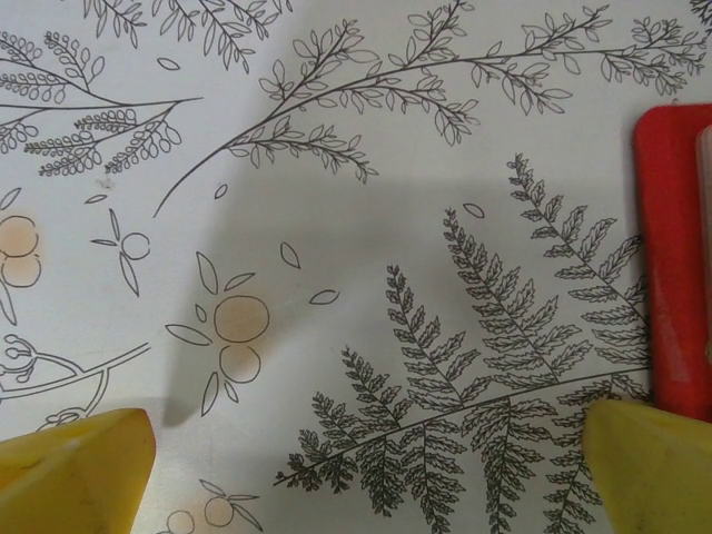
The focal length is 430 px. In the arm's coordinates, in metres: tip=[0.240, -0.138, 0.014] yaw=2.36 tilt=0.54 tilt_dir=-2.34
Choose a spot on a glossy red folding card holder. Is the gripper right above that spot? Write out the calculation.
Glossy red folding card holder: pixel (665, 138)
Where the gripper would land: (368, 423)
Error right in the picture ≈ 0.066 m
Error up in the picture ≈ 0.061 m
Picture right, in the arm's axes = (cos(yaw), sin(yaw)) = (cos(2.36), sin(2.36)) = (-0.710, 0.704)
Picture up, in the arm's axes = (-sin(yaw), cos(yaw)) = (-0.704, -0.710)
Move = error right · picture right + error up · picture up = 0.066 · (-0.710, 0.704) + 0.061 · (-0.704, -0.710) = (-0.090, 0.003) m
New position = tip + move = (0.240, -0.138) + (-0.090, 0.003) = (0.150, -0.135) m
Length of the move = √((-0.090)² + 0.003²) = 0.090 m
Lined up (within 0.02 m)? 0.090 ≥ 0.02, so no
